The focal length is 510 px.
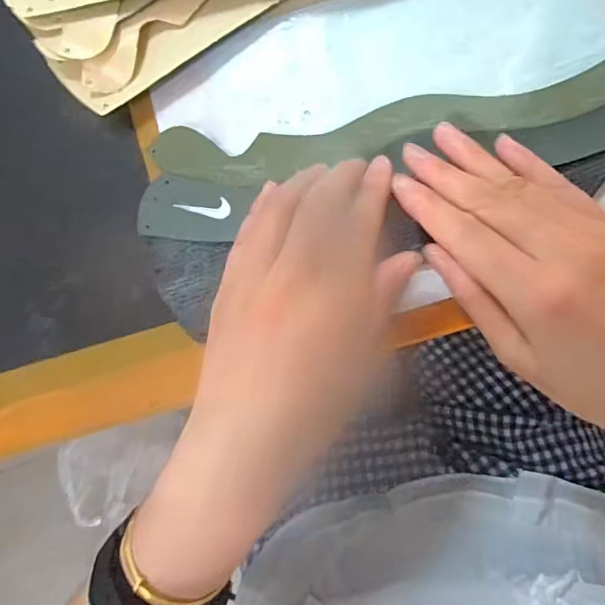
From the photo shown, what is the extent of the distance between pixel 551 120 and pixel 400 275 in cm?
11.4

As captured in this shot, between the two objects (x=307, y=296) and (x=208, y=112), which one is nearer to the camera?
(x=307, y=296)

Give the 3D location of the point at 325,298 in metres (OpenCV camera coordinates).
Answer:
(0.010, -0.003, 0.214)

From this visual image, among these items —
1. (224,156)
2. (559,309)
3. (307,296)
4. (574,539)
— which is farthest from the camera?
(574,539)

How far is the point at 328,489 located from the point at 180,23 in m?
0.33

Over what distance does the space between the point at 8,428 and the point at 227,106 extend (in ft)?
0.71

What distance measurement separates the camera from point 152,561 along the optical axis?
0.814 feet

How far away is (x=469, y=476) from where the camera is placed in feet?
1.26

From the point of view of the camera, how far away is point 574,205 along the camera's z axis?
206mm

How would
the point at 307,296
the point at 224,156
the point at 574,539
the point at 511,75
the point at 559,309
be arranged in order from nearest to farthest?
the point at 559,309, the point at 307,296, the point at 511,75, the point at 224,156, the point at 574,539

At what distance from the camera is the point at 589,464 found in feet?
1.29

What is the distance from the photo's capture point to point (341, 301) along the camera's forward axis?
21.7 cm

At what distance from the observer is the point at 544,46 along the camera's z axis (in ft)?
0.77

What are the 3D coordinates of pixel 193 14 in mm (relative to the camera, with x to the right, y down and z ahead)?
(-59, -157, 262)

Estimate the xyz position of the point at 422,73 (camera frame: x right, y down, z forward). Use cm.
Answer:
(6.3, -12.2, 25.2)

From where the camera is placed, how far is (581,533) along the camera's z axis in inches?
14.19

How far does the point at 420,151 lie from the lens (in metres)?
0.23

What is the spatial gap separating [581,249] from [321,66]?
164mm

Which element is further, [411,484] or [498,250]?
[411,484]

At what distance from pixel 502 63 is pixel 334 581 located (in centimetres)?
35.0

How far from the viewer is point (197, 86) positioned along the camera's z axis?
27.6 centimetres

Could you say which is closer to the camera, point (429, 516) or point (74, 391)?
point (74, 391)

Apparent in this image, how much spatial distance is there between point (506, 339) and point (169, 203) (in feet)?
0.60
